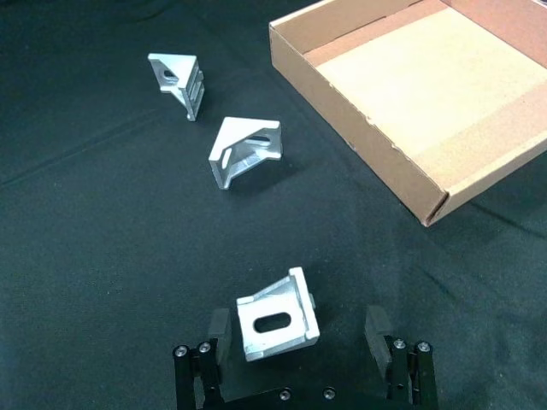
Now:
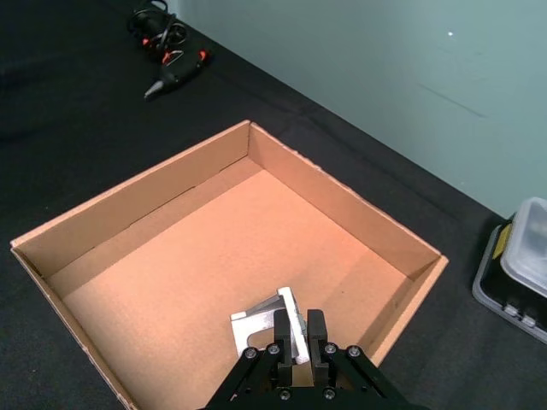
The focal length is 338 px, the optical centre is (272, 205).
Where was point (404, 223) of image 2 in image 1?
out of view
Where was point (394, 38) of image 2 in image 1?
out of view
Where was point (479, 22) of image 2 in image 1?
out of view
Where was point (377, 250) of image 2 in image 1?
out of view
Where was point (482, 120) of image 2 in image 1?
out of view
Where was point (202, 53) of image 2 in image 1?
out of view
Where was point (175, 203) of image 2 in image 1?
[371, 26]
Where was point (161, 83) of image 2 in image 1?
out of view
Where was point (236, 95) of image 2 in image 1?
out of view
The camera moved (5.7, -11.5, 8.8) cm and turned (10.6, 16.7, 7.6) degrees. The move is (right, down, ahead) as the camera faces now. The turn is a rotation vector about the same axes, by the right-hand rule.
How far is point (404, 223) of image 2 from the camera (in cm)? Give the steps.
Same point in image 1: out of view, so can't triangulate
Depth by eye: about 30.7 cm
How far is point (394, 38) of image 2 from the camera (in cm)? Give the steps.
Same point in image 1: out of view, so can't triangulate
Depth by eye: about 57.6 cm
